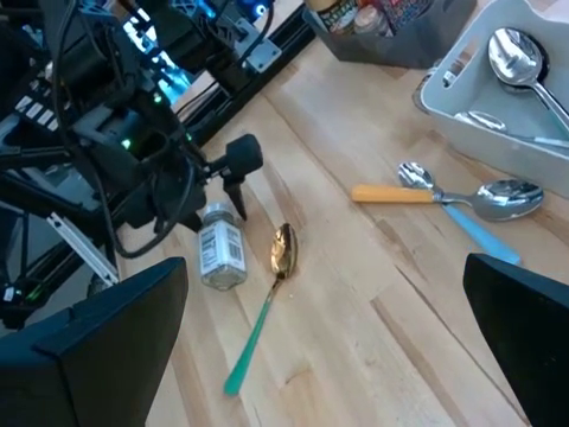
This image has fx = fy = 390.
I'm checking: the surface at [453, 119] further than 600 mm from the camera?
No.
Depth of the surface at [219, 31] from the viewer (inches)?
22.6
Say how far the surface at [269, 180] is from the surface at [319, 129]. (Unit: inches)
3.9
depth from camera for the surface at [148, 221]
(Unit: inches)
19.0
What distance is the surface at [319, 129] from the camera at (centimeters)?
53.1
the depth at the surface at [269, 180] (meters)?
0.543
